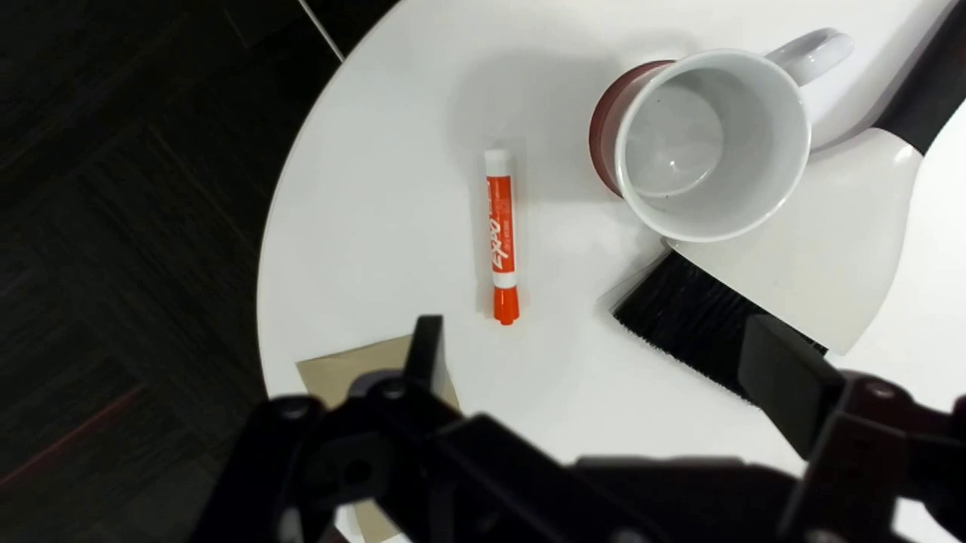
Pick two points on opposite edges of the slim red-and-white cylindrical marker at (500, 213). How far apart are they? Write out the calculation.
Real size ≈ 12.0 cm
Opposite edges: (497, 149), (507, 325)
Size in pixels = √((507 − 497)² + (325 − 149)²) = 176 px
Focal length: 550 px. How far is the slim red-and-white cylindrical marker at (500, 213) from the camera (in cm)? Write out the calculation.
Depth = focal length × real size / size in pixels = 550 × 12.0 / 176 = 37.5 cm
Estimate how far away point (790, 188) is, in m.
0.284
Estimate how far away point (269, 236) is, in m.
0.366
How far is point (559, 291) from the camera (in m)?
0.395
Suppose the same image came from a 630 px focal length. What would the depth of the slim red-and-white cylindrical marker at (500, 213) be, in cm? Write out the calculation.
Depth = focal length × real size / size in pixels = 630 × 12.0 / 176 = 43.0 cm
